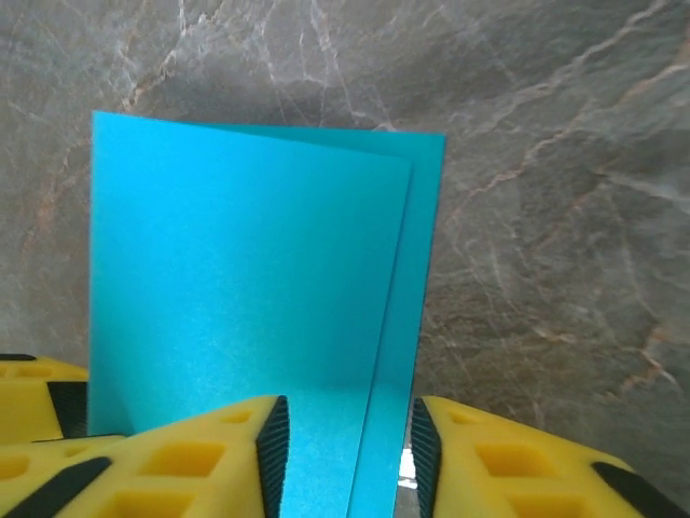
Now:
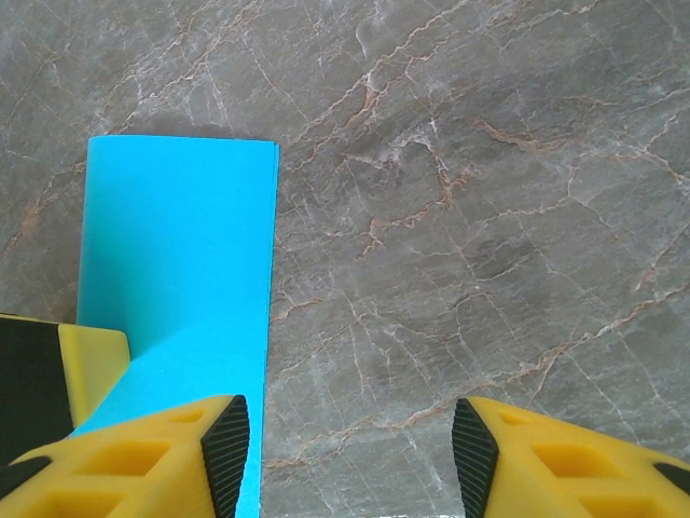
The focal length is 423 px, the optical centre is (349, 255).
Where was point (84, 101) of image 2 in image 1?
[100, 29]
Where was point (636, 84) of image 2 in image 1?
out of view
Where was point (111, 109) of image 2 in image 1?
[139, 44]
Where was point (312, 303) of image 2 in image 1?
hidden
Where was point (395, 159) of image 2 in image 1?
out of view
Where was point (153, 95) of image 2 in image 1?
[204, 19]
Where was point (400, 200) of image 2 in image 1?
out of view
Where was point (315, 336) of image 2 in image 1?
hidden
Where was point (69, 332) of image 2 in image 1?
moved
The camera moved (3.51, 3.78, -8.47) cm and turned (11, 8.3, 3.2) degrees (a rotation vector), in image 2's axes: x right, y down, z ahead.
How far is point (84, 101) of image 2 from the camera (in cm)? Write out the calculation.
Same point in image 1: (100, 29)
Lens distortion: small
With the camera's turn undone = (100, 29) rotated by (-11, -8.3, -3.2) degrees = (23, 124)
Shift in x = 23 - 84 = -61 px
Pixels from centre = 23 - 349 = -326 px
Depth = (focal length * move right - pixels from centre * move ahead) / shift = (423 * 3.51 - (-326) * (-8.47)) / (-61) = (1484.73 - 2761.22) / (-61) = -1276.49 / (-61) = 20.9 cm
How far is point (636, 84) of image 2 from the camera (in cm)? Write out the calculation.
Same point in image 1: out of view, so can't triangulate
Depth by eye ~ 13.3 cm
